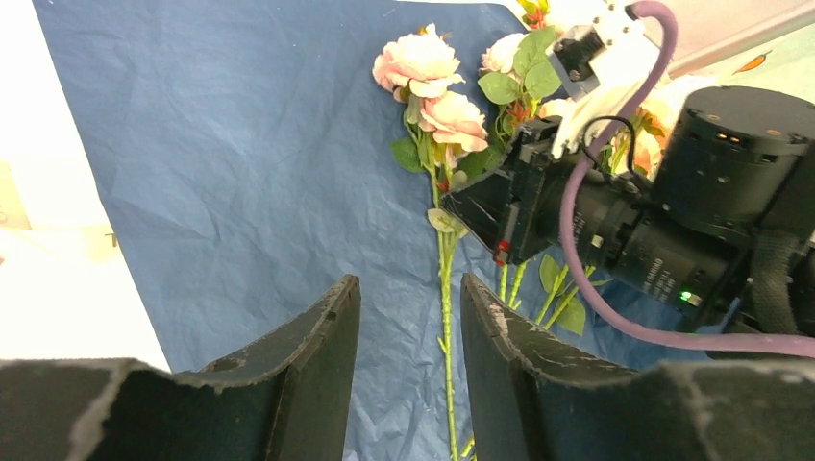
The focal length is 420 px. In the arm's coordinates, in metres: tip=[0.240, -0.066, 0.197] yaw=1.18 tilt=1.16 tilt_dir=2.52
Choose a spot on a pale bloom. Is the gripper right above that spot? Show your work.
Pale bloom: pixel (417, 62)
Going straight down, the gripper lands at: (294, 305)
Gap right in the image: about 0.077 m
Gap up in the image: about 0.195 m
Image right, in the arm's axes = (cos(yaw), sin(yaw)) = (cos(1.18), sin(1.18)) = (0.381, 0.925)
Image up, in the arm's axes = (-sin(yaw), cos(yaw)) = (-0.925, 0.381)
Move = gap right * image right + gap up * image up = 0.077 * (0.381, 0.925) + 0.195 * (-0.925, 0.381) = (-0.151, 0.146) m
New position = tip + move = (0.240, -0.066) + (-0.151, 0.146) = (0.089, 0.080) m
Length of the move = sqrt((-0.151)^2 + 0.146^2) = 0.210 m
Lined up (within 0.02 m)? 0.210 >= 0.02, so no
